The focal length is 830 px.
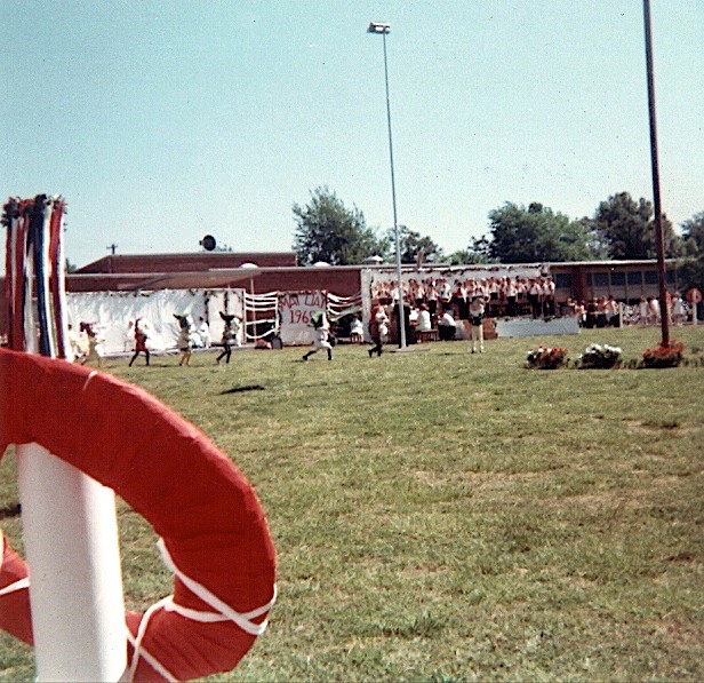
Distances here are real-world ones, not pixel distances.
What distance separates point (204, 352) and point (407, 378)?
1326cm

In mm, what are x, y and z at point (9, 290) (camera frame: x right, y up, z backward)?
(-732, 110, -1785)

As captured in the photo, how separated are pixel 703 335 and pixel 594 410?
1244 cm

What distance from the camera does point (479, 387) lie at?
35.8ft

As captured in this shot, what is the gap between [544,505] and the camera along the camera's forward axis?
4.93 meters

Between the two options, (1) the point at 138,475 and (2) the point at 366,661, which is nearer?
(1) the point at 138,475

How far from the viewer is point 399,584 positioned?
3.73 metres

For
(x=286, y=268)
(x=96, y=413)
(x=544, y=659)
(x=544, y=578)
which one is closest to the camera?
(x=96, y=413)

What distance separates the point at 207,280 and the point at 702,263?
69.7 ft

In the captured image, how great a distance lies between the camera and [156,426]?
164cm

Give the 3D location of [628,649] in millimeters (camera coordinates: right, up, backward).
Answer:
(985, -1098, -2980)

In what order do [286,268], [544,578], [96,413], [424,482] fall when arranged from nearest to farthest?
1. [96,413]
2. [544,578]
3. [424,482]
4. [286,268]

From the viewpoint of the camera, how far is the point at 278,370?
15.6 m

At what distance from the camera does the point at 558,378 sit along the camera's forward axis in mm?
11578

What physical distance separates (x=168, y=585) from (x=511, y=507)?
6.82 feet

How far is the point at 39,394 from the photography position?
165 centimetres

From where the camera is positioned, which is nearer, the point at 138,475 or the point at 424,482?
the point at 138,475

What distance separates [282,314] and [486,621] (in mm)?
25463

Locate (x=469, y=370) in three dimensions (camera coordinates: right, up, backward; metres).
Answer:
(1.91, -0.47, -13.64)

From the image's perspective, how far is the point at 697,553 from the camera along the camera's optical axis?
12.9 ft

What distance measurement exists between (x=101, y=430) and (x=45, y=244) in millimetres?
436

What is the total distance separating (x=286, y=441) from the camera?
7.55 metres

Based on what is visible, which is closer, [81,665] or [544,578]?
[81,665]
